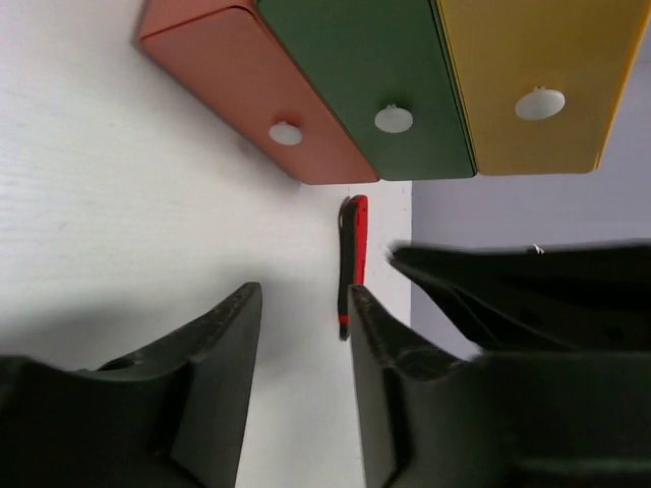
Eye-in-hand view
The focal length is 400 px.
- Along the viewing direction, how far away is the spot at pixel (x=203, y=201)?
- approx. 252 mm
- Along the viewing direction, how far away is the spot at pixel (x=552, y=458)?
- approx. 29 mm
- Along the viewing direction, how far away is the spot at pixel (x=73, y=56)?
- approx. 177 mm
- Along the viewing direction, how far away is the spot at pixel (x=357, y=329)?
- approx. 109 mm
- Along the viewing direction, how far away is the spot at pixel (x=439, y=257)?
- approx. 213 mm
- Along the viewing direction, how far away is the spot at pixel (x=123, y=132)?
- approx. 200 mm
- What's the depth to the spot at pixel (x=111, y=42)?
- approx. 193 mm
